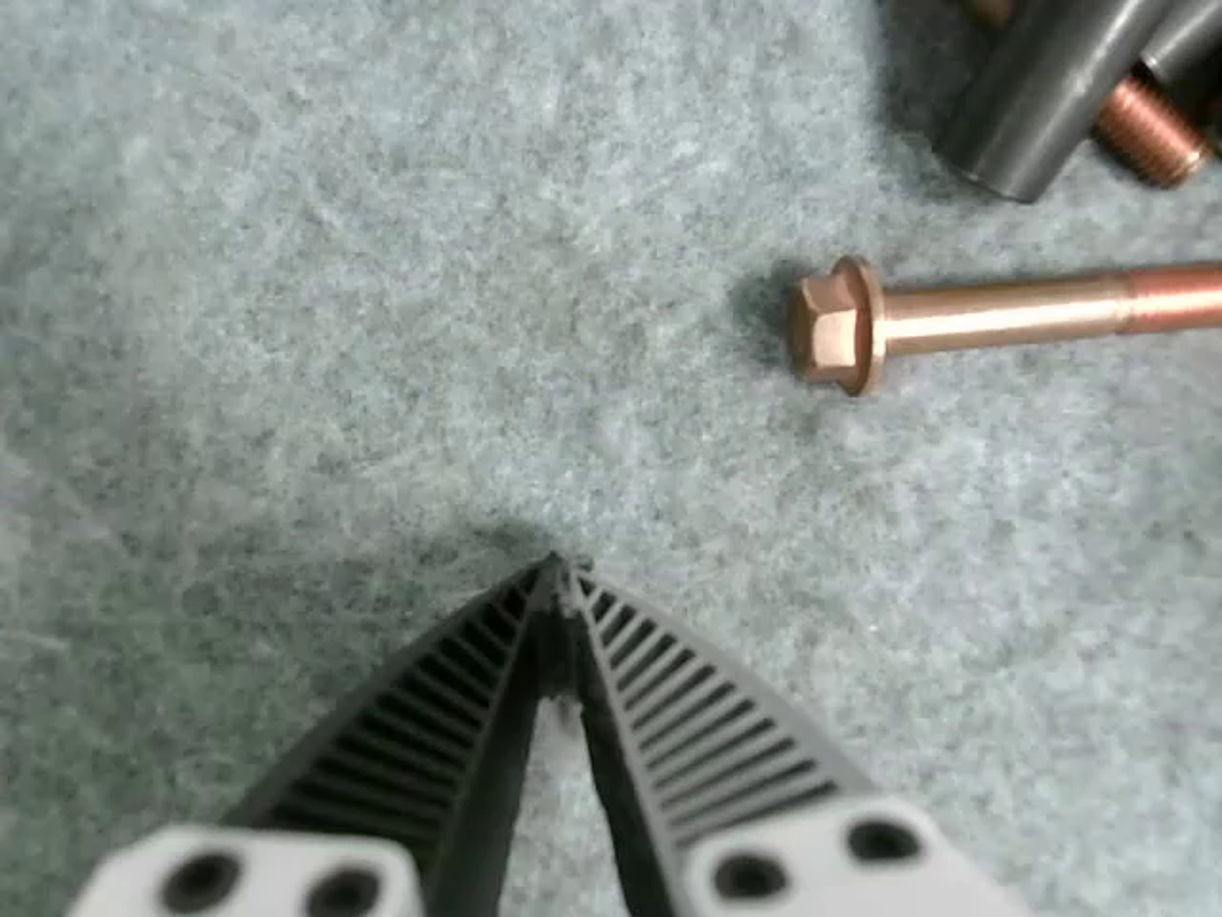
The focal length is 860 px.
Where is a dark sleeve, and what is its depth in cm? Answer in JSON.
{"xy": [1039, 86], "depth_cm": 11.4}
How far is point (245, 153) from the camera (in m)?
0.138
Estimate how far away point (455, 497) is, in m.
0.134
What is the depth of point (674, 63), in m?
0.135
